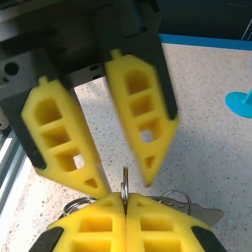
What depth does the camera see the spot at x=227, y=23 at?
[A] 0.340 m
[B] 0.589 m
B
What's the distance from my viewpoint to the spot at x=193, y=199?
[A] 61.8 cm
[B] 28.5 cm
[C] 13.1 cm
B
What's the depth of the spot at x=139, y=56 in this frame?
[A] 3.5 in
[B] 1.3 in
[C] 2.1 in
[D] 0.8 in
A
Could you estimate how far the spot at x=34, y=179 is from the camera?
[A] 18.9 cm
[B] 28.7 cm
B
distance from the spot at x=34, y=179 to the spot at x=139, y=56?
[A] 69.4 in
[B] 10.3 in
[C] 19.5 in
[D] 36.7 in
B
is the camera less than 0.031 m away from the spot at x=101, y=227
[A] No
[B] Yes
A
